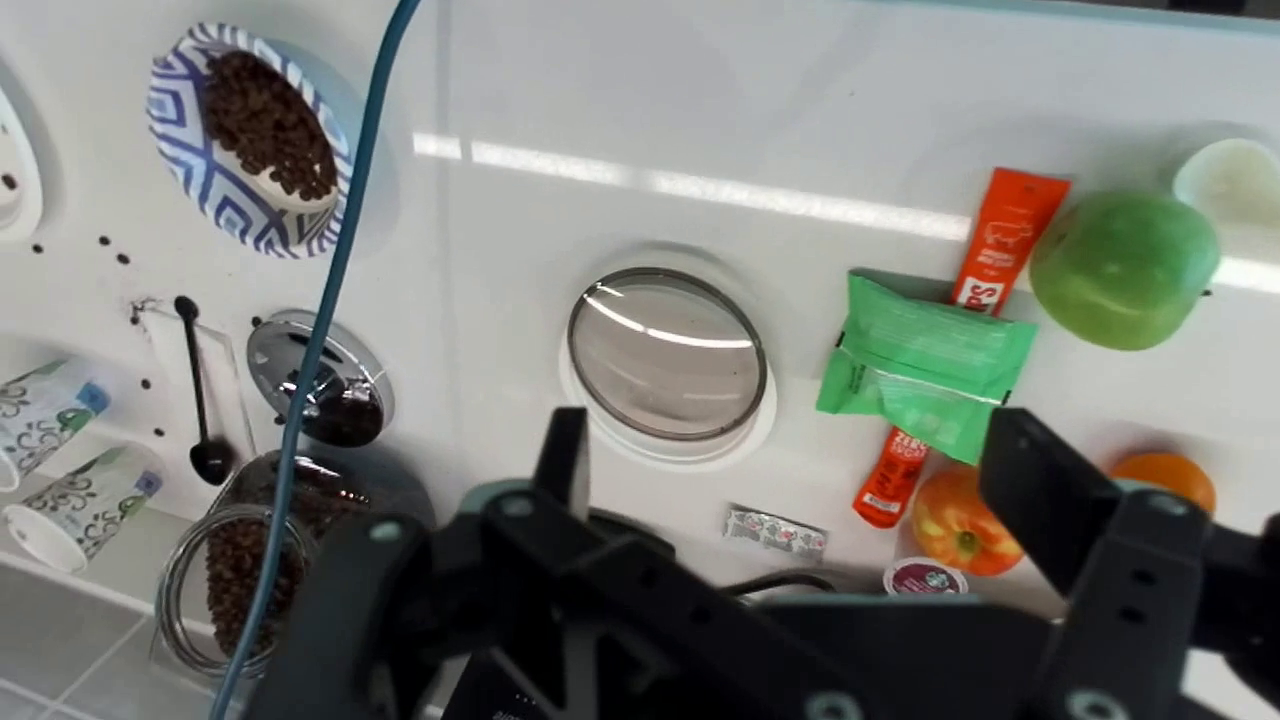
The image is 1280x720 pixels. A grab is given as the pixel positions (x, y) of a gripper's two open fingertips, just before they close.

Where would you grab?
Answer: [[1051, 325], [1187, 190]]

